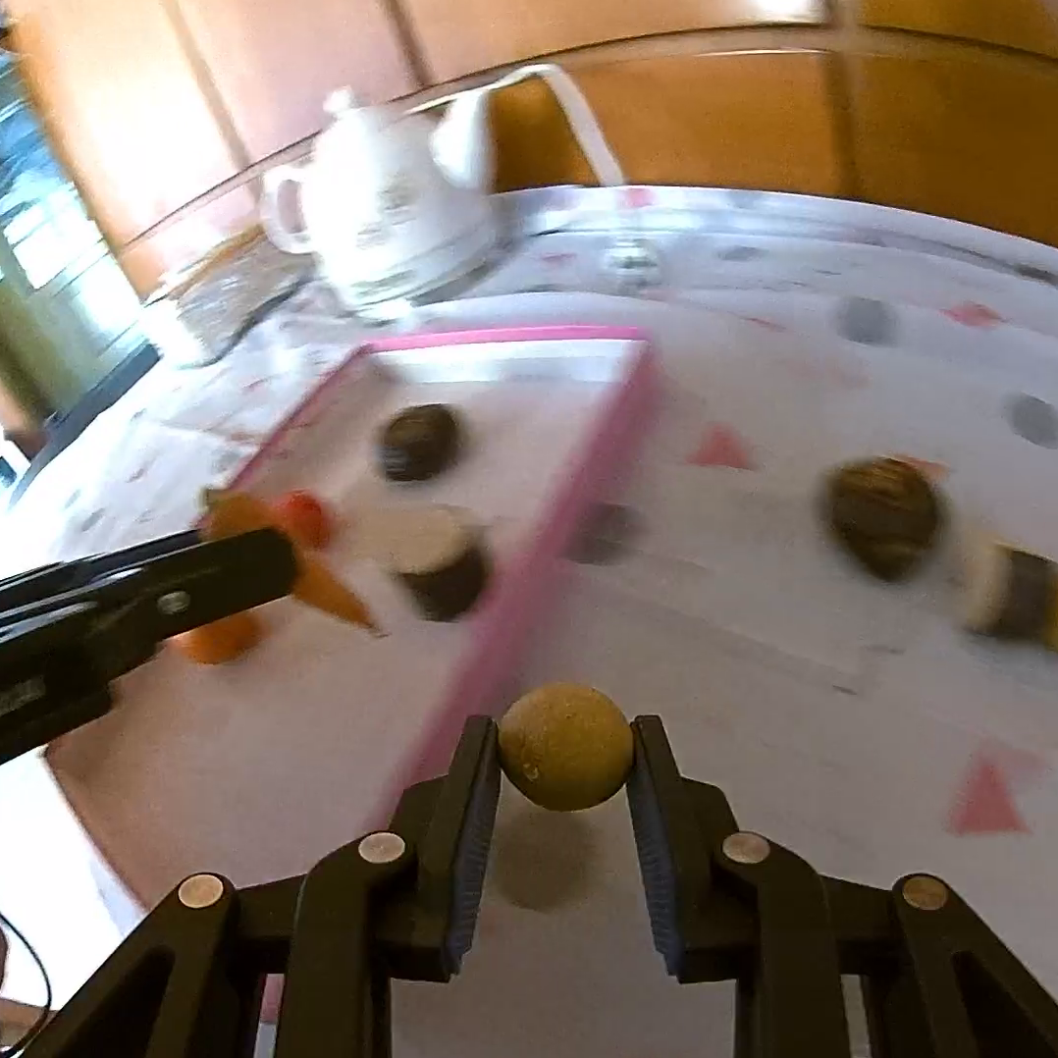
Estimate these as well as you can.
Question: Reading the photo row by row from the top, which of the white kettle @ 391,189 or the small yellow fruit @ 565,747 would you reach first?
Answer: the white kettle

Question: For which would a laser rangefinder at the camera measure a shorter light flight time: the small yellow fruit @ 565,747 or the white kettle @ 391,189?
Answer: the small yellow fruit

